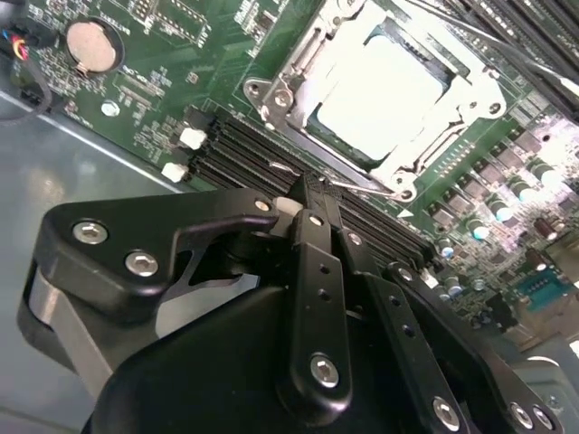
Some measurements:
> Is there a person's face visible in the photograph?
No, there is no person's face visible in the photograph.
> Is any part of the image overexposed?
Yes, the bright metallic surface within the processor socket appears washed out to white.
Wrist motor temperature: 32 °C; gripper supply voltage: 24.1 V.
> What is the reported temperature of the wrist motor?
32 °C
> At what distance from the camera does point (307,42) appear? Tell me briefly.
The distance between the lens and point (307,42) is 14.5 centimetres.
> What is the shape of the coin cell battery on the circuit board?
Round, like a disc
> how far the thin lever at (357,185) from the green motherboard at (173,54)
Use a full sentence.
From the thin lever at (357,185) to the green motherboard at (173,54) it is 10.6 centimetres.
> Which is farther from the spot the photo was taken from, the cpu cover at (470,100) or the thin lever at (357,185)? Use a full sentence.
In terms of distance to the camera, between the cpu cover at (470,100) and the thin lever at (357,185) the larger belongs to the thin lever.
> Say which is nearer to the lens: point (172,250) or the green motherboard at (173,54). Use a full sentence.
In this photo, of point (172,250) and the green motherboard at (173,54), the one closer to the camera is point (172,250).
